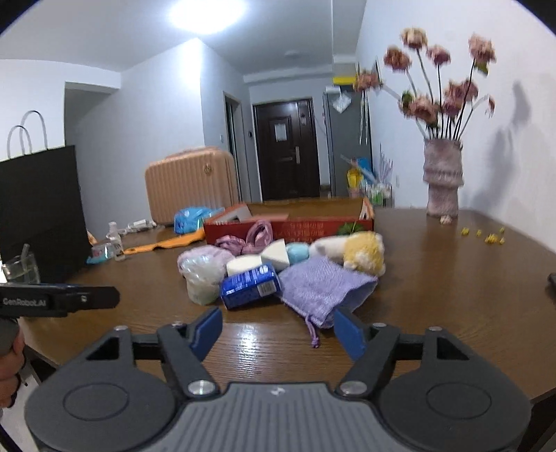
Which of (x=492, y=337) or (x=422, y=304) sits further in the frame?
(x=422, y=304)

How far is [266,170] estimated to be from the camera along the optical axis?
16.287 ft

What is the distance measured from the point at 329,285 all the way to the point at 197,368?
22.9 cm

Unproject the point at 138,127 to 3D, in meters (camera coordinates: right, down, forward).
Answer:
(-1.898, -1.670, 2.811)

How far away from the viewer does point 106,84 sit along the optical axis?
2411 mm

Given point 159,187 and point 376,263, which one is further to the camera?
point 159,187

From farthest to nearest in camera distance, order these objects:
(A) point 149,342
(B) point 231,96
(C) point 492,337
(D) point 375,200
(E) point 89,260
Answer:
(B) point 231,96, (D) point 375,200, (E) point 89,260, (C) point 492,337, (A) point 149,342

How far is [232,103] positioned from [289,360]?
14.614 feet

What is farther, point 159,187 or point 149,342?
point 159,187

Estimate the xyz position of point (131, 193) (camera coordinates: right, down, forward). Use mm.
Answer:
(-2081, -807, 3148)

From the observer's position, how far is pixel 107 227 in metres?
3.401

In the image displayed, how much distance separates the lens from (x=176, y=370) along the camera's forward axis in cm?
6.2

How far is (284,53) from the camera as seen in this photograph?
10.602 ft

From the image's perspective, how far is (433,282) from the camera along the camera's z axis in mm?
328

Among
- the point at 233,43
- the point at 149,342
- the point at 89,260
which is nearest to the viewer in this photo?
the point at 149,342

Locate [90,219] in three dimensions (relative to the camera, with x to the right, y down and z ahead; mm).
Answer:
(-3129, -519, 3434)

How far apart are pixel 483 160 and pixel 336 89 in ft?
8.929

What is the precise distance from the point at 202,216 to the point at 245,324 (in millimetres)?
473

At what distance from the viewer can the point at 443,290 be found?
302mm

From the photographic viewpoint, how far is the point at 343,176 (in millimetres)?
3136

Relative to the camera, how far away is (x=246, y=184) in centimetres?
438.5

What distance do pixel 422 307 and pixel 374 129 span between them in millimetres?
2917

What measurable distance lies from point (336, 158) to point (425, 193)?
1.939 m
